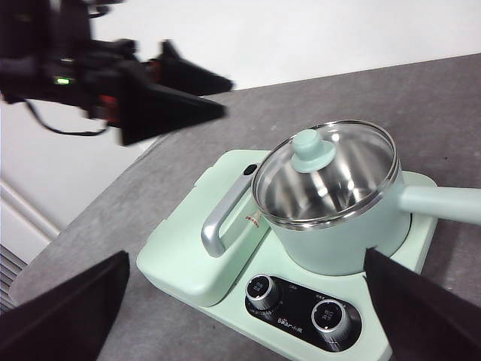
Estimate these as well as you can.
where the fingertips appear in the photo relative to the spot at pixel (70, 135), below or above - below
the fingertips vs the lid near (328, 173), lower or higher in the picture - lower
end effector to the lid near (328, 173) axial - 212 millimeters
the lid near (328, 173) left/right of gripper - right
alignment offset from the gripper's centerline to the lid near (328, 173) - 81 millimeters to the right, 44 millimeters down
